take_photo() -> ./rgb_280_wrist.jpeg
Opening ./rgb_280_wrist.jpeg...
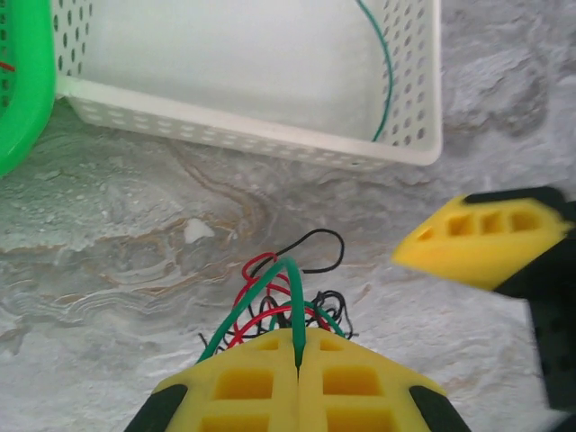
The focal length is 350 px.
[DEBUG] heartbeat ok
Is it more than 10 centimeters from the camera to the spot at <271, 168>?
yes
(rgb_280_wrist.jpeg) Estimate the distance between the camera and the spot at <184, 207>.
roughly 26.5 centimeters
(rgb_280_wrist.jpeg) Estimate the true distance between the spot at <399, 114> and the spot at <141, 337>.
roughly 25.9 centimeters
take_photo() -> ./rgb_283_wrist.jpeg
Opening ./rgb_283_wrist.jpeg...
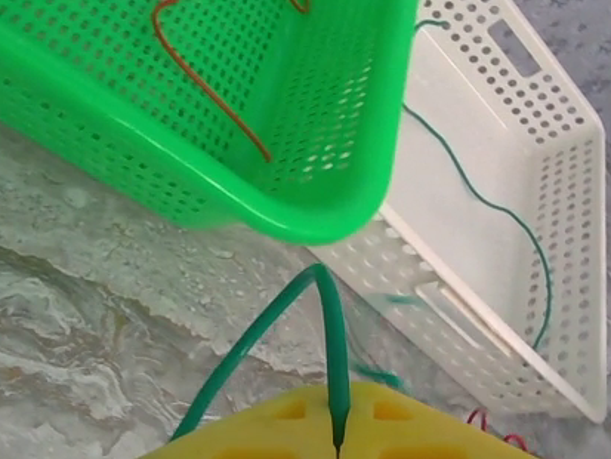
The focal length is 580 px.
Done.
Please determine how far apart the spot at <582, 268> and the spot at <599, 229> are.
roughly 4.2 centimeters
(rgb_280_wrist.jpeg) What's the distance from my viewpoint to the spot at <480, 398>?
roughly 33.0 centimeters
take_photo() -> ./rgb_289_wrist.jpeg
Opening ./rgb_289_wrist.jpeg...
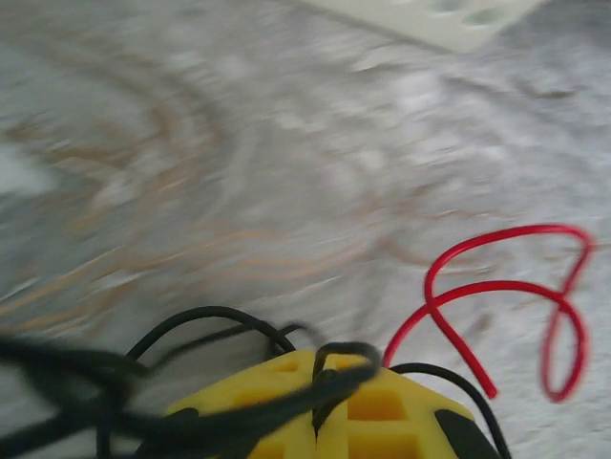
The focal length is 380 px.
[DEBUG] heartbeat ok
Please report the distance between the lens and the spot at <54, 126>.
roughly 9.1 centimeters
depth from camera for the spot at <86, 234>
roughly 9.0 centimeters
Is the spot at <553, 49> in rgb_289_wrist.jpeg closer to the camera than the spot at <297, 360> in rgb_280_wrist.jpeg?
no
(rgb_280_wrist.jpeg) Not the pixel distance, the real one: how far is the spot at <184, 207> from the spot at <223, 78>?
roughly 11.0 centimeters
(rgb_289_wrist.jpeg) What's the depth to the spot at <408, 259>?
roughly 12.5 centimeters
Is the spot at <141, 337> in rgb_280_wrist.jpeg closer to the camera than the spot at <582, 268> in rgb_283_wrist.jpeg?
yes
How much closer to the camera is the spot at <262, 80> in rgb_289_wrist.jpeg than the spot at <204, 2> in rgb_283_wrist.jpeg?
25.4 centimeters
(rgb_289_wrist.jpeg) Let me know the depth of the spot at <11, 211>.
roughly 8.5 centimeters
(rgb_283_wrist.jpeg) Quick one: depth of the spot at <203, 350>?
roughly 29.9 centimeters
